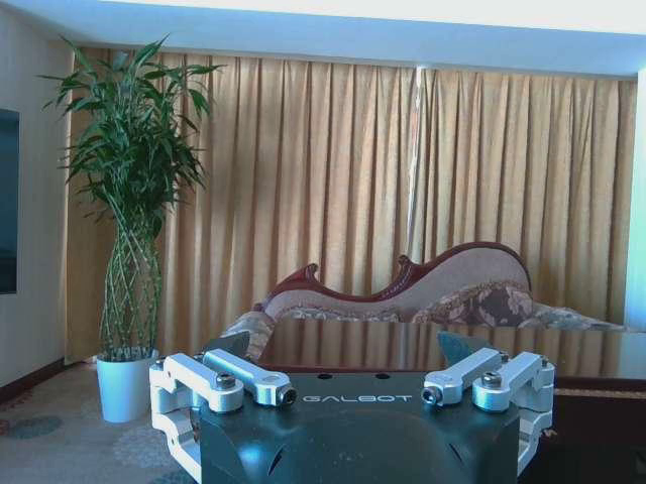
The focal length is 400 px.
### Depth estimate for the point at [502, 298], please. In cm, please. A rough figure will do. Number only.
218

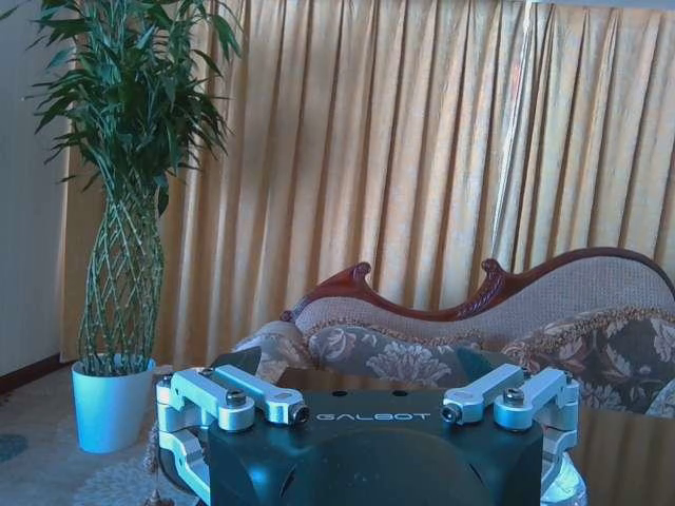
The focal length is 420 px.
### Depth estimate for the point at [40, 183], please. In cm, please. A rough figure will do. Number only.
226

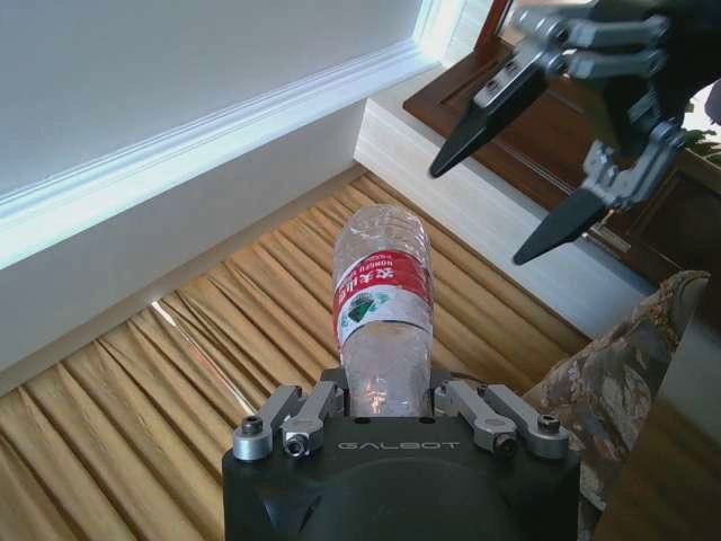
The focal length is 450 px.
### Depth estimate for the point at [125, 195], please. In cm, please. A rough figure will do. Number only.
168

